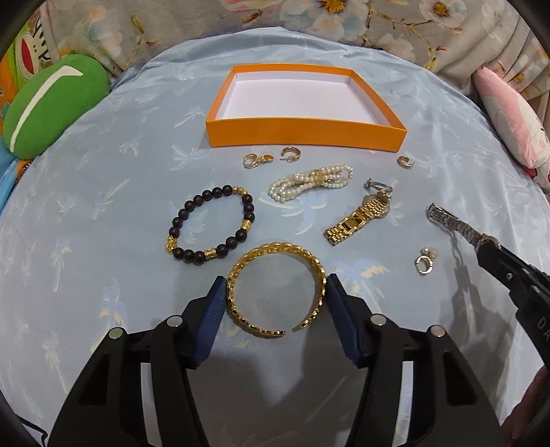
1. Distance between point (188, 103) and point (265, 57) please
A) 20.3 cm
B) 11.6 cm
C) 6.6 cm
A
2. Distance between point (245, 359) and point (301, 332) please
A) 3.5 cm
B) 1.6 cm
A
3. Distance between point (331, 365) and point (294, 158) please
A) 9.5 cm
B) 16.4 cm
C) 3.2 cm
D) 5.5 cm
B
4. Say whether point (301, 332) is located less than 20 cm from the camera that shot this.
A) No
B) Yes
B
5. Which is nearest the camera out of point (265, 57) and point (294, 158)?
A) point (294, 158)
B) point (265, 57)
A
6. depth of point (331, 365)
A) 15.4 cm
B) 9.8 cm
B
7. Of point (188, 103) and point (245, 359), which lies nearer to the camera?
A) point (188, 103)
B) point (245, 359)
B
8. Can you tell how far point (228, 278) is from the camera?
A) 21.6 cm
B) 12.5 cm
B
